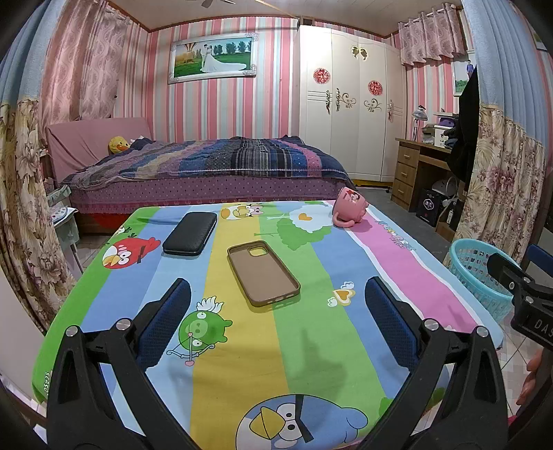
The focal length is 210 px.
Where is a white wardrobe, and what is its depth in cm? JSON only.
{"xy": [352, 117], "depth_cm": 236.6}
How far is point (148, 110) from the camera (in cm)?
256.9
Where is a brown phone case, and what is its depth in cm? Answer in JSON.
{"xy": [265, 280], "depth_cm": 31.3}
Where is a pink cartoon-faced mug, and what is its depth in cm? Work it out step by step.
Location: (350, 205)
Opposite edges: (334, 203), (363, 217)
Span in pixels = sqrt((363 - 334)^2 + (217 - 203)^2) = 32 px
Physical span ≈ 7.6 cm
Distance = focal length * physical span / span in pixels = 210 * 7.6 / 32 = 49.9 cm
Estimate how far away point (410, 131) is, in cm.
238.7
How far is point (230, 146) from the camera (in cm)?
169.1
